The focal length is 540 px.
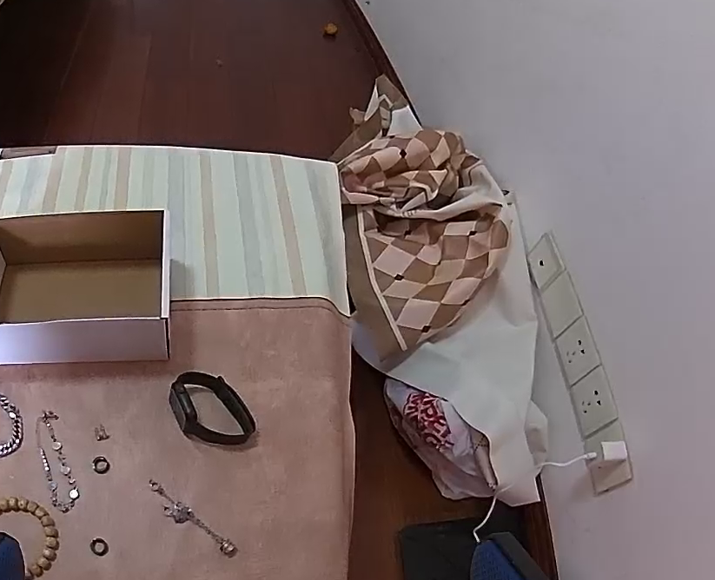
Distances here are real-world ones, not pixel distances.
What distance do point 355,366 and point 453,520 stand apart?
0.34 meters

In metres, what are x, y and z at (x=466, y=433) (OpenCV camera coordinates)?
(0.171, 0.212, 0.789)

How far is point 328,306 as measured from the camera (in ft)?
1.76

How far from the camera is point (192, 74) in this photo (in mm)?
1487

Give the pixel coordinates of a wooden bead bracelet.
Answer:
[15,506]

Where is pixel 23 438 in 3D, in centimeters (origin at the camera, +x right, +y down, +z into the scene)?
(-27.7, 11.8, 37.1)

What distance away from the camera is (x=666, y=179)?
0.66 m

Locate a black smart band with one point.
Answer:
[212, 408]

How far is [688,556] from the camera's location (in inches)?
21.86

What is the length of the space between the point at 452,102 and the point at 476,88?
121 millimetres

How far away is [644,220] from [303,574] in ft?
2.17

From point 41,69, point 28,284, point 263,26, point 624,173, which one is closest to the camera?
point 28,284

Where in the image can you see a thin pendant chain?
(62, 461)

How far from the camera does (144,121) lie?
1.31 meters

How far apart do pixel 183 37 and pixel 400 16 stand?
28.01 inches

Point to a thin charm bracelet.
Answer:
[193,517]

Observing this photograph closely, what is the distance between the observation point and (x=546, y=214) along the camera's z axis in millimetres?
933

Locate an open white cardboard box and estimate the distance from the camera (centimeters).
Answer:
(69, 339), 39.1 centimeters

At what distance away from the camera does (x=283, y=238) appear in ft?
1.87

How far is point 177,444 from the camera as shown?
0.41 meters

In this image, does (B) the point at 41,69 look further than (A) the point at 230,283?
Yes

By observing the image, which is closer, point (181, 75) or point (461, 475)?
point (461, 475)
